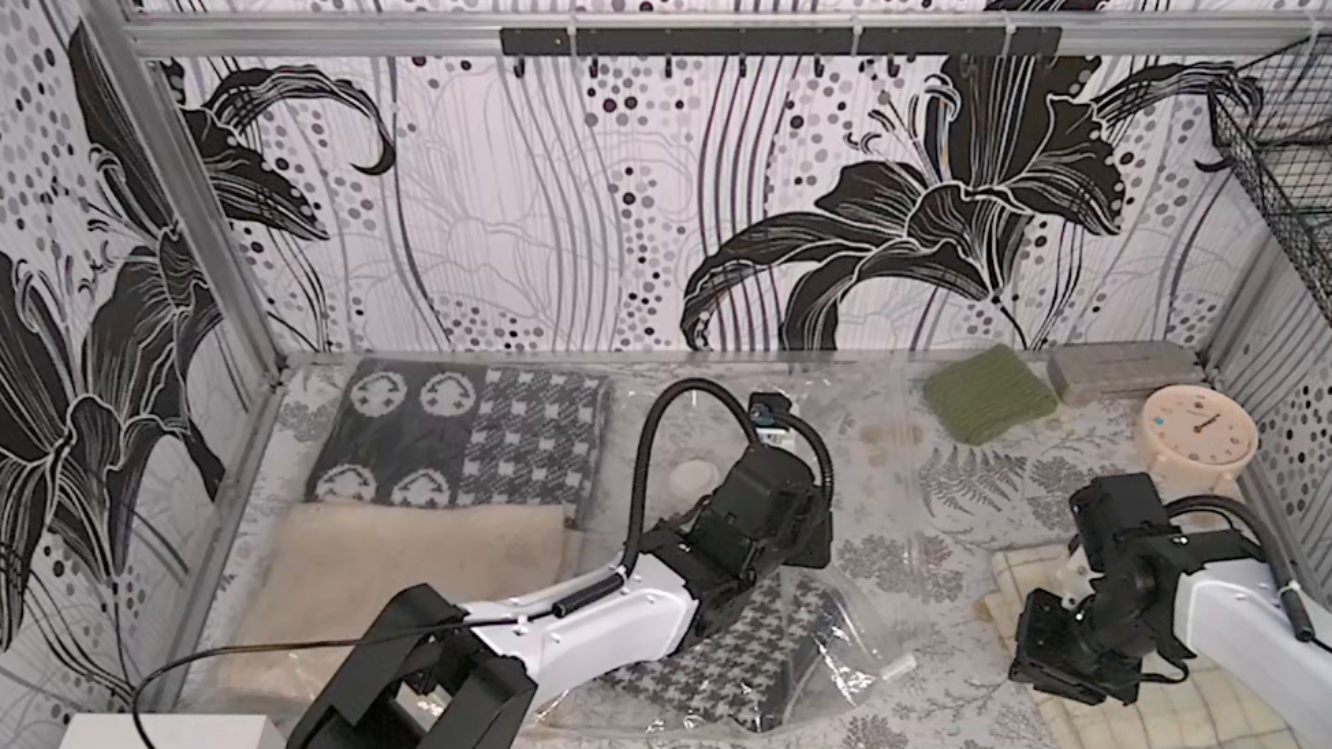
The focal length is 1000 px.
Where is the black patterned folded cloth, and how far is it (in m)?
(392, 433), 1.134 m
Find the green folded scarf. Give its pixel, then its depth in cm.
(978, 395), 114.9 cm
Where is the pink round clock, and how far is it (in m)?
(1193, 425), 1.128 m
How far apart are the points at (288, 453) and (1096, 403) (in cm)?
94.5
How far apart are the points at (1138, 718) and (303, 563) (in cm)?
81.0
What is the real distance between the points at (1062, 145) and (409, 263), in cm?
74.0
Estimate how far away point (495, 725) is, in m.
0.50
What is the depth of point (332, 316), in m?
1.23
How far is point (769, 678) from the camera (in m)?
0.90
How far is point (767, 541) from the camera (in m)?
0.73
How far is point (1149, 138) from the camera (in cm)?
105.4
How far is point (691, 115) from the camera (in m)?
1.03
